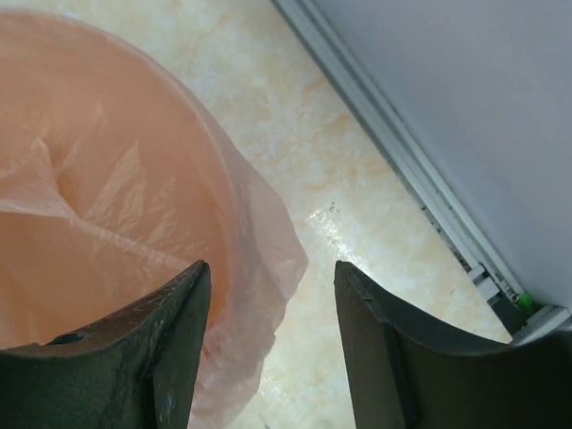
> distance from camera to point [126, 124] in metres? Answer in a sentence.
Relative to the camera, point [126, 124] sits at a depth of 0.260 metres.
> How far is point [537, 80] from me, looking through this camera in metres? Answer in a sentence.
Measured from the camera, point [537, 80] is 0.255 metres away.
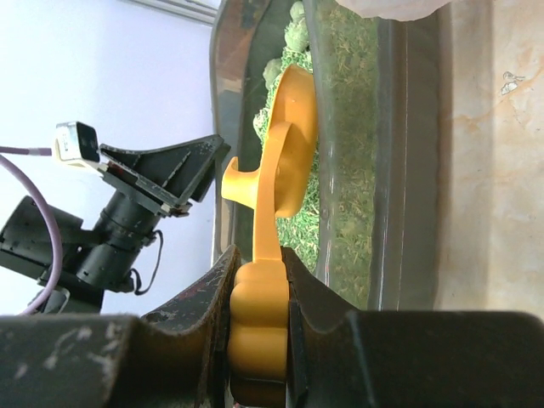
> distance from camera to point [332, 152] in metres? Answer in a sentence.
Relative to the camera, point [332, 152] sits at a depth of 0.176 metres.
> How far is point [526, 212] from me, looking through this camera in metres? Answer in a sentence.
Measured from the camera, point [526, 212] is 0.164 metres away.
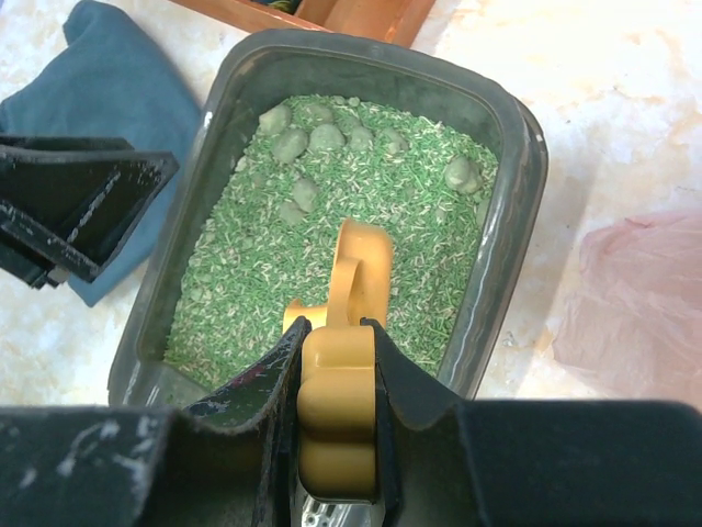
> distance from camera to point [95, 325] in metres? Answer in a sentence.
Relative to the camera, point [95, 325] sits at a depth of 0.421 metres.
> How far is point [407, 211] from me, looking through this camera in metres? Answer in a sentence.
Measured from the camera, point [407, 211] is 0.344 metres away.
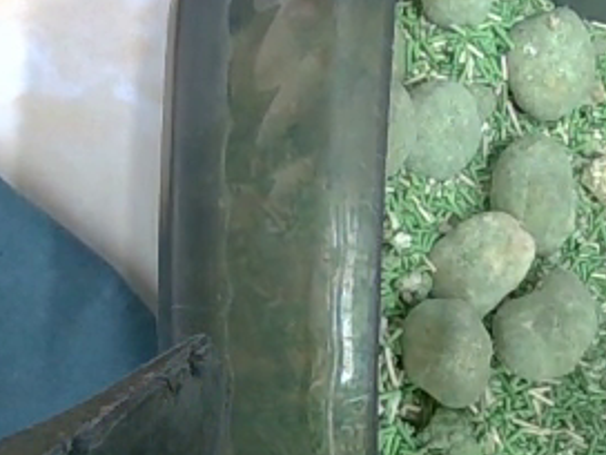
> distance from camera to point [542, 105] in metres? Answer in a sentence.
Relative to the camera, point [542, 105] sits at a depth of 0.270 metres.
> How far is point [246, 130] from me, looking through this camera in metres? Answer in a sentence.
Measured from the camera, point [246, 130] is 0.185 metres away.
